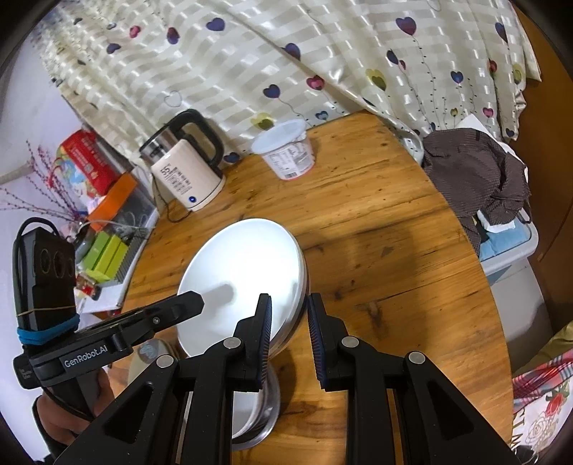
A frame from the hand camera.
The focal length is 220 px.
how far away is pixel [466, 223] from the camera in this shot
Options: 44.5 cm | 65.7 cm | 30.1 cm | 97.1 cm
44.5 cm
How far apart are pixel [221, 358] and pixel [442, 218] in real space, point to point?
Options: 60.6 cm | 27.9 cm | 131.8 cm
27.9 cm
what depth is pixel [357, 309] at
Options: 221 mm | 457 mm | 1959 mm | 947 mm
221 mm
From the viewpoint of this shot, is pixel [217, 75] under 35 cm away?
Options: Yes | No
No
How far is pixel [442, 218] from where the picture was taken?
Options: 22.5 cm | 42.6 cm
22.5 cm
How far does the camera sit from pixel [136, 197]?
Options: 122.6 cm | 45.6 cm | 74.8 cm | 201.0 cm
74.8 cm
